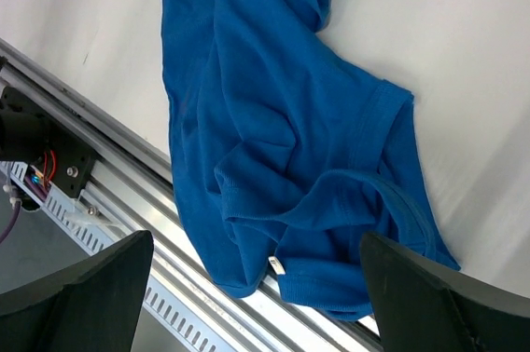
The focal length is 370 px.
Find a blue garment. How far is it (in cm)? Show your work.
Position in the image: (284, 142)
Edge pixels: (172, 170), (414, 104)
Apparent size = √((414 − 172)² + (170 − 104)²) = 251 px
Real size ≈ 23.5 cm
Distance from the camera = focal length × real size ÷ apparent size = 370 × 23.5 ÷ 251 = 34.6 cm
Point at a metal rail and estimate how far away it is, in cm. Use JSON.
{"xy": [124, 188], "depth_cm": 43.0}
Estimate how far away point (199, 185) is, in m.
0.360
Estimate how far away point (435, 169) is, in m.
0.289
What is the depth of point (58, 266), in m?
0.485
